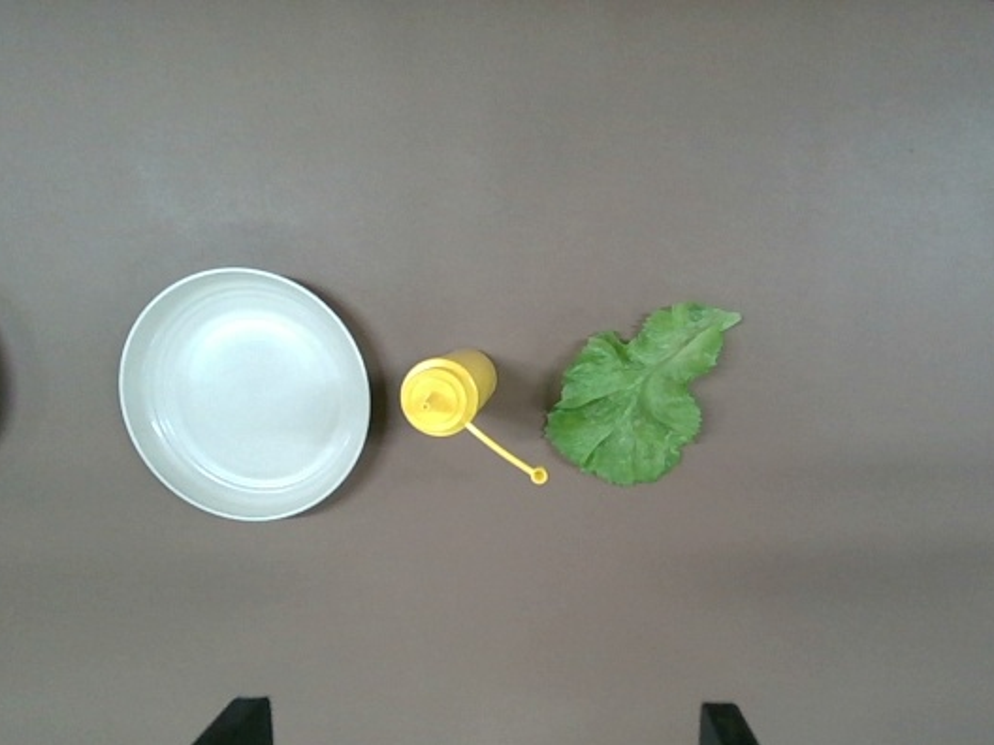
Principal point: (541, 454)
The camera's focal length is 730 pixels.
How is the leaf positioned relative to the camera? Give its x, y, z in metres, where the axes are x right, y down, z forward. (0.067, -0.031, 0.580)
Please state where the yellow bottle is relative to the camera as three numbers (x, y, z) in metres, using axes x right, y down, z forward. (-0.057, -0.038, 0.438)
